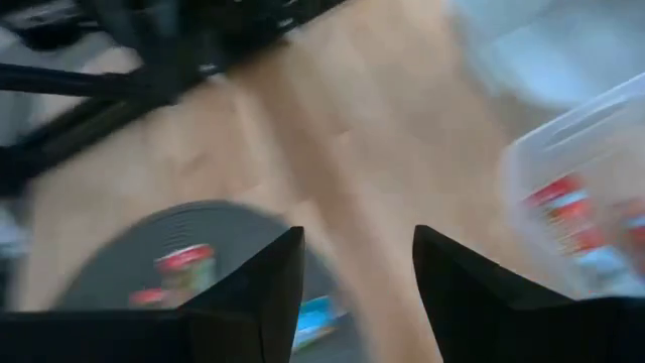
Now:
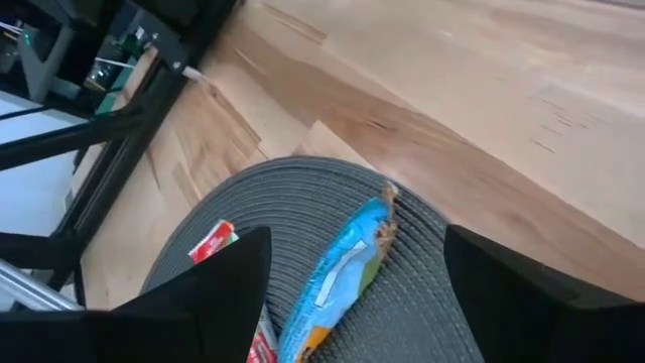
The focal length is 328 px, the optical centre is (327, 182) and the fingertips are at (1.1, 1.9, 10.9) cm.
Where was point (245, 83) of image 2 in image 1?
[262, 122]
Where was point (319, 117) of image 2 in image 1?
[310, 199]
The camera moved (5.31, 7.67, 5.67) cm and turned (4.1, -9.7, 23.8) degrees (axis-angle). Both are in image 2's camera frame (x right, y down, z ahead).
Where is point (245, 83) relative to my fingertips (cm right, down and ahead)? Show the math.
In image 1: (262, 122)
Lens distortion: small
With the camera's turn undone = (262, 122) rotated by (-4.1, 9.7, -23.8) degrees = (304, 166)
Parallax in y = 166 - 83 = 83 px
Pixels from centre = 166 - 182 = -16 px
Depth = (focal length * move down - pixels from centre * move ahead) / parallax = (328 * 7.67 - (-16) * 5.67) / 83 = (2515.76 - (-90.72)) / 83 = 2606.48 / 83 = 31.4 cm
Right of the camera = (x - centre x) * depth / focal length = (245 - 327) * 31.4 / 328 = -7.8 cm
Down from the camera = (y - centre y) * depth / focal length = (83 - 182) * 31.4 / 328 = -9.5 cm
From the fingertips = (right, down, depth) - fingertips = (-7.8, -9.5, 31.4) - (1.1, 1.9, 10.9) = (-8.9, -11.4, 20.5) cm
Between the fingers? no
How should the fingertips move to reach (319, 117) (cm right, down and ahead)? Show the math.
In image 1: (310, 199)
Lens distortion: small
With the camera's turn undone = (310, 199) rotated by (-4.1, 9.7, -23.8) degrees = (378, 216)
Parallax in y = 216 - 117 = 99 px
Pixels from centre = 216 - 182 = 34 px
Depth = (focal length * move down - pixels from centre * move ahead) / parallax = (328 * 7.67 - 34 * 5.67) / 99 = (2515.76 - 192.78) / 99 = 2322.98 / 99 = 23.5 cm
Right of the camera = (x - centre x) * depth / focal length = (319 - 327) * 23.5 / 328 = -0.6 cm
Down from the camera = (y - centre y) * depth / focal length = (117 - 182) * 23.5 / 328 = -4.7 cm
From the fingertips = (right, down, depth) - fingertips = (-0.6, -4.7, 23.5) - (1.1, 1.9, 10.9) = (-1.7, -6.6, 12.6) cm
Between the fingers? no
